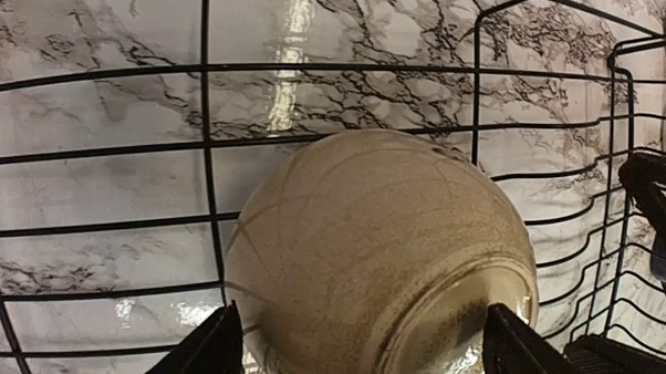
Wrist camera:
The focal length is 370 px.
- If this photo were flipped top to bottom, which half would the part of the dish rack at (622, 234) appear in, right or left?
- right
- Suppose you stand behind the camera facing the same way. Which shoulder, left or right, is the dish rack at (622, 234) farther from?
- left
